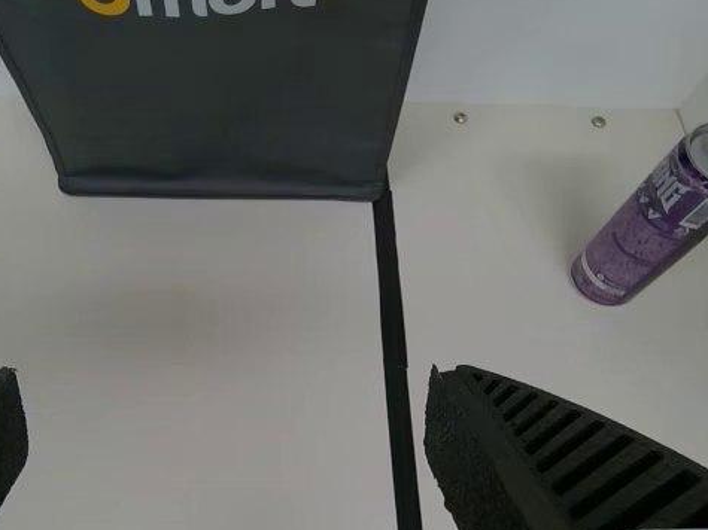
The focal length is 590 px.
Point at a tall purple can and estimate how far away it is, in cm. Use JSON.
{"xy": [692, 191], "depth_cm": 37.5}
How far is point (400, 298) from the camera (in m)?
0.499
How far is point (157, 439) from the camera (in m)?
0.445
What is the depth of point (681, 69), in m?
0.560
